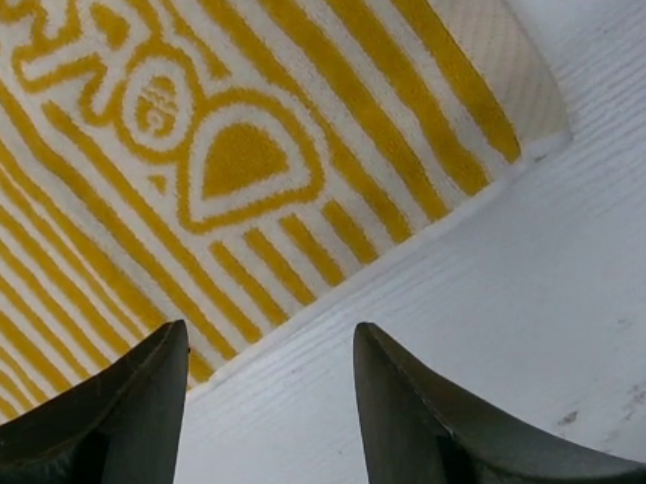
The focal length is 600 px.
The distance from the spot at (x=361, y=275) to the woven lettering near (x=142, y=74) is 11.2 centimetres.
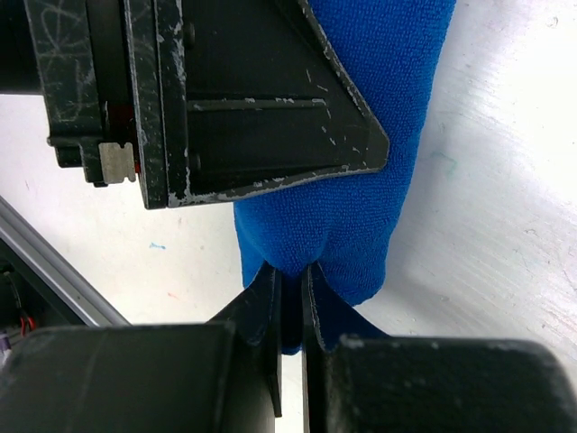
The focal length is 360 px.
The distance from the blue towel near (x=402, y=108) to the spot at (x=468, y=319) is 10.3 centimetres.
